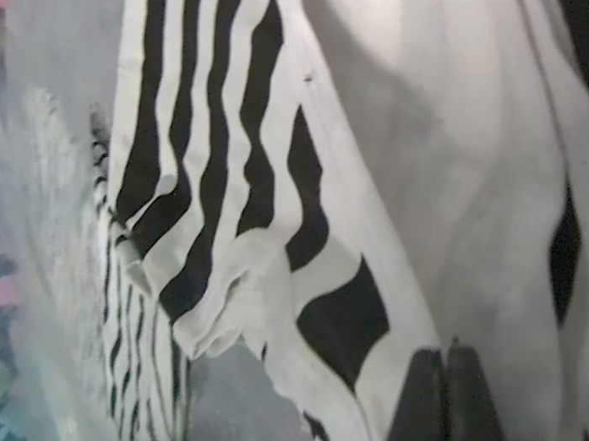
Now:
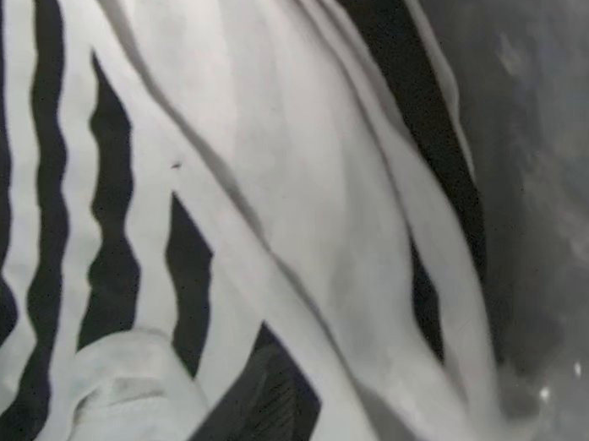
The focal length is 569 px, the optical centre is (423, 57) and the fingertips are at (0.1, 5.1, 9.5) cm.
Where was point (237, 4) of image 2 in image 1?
out of view
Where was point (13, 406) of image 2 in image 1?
[181, 275]
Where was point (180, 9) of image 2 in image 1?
out of view
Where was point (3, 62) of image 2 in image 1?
out of view
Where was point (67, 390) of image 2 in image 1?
[223, 269]
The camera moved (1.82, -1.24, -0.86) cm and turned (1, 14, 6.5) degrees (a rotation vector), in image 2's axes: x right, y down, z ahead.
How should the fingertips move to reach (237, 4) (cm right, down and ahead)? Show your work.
In image 1: out of view, so can't triangulate
Depth by eye ≈ 11.8 cm
Right of the camera = (x - centre x) × depth / focal length = (237 - 423) × 11.8 / 569 = -3.9 cm
Down from the camera = (y - centre y) × depth / focal length = (4 - 57) × 11.8 / 569 = -1.1 cm
Offset = (right, down, depth) - fingertips = (-3.9, -1.1, 11.8) - (0.1, 5.1, 9.5) = (-4.0, -6.2, 2.3) cm
Is that point where the fingertips would close? no
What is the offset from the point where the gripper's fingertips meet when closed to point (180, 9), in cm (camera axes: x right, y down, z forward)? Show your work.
In image 1: out of view, so can't triangulate
Depth by eye ≈ 12.7 cm
Right of the camera = (x - centre x) × depth / focal length = (180 - 423) × 12.7 / 569 = -5.4 cm
Down from the camera = (y - centre y) × depth / focal length = (9 - 57) × 12.7 / 569 = -1.1 cm
Offset = (right, down, depth) - fingertips = (-5.4, -1.1, 12.7) - (0.1, 5.1, 9.5) = (-5.5, -6.2, 3.2) cm
Is that point where the fingertips would close? no
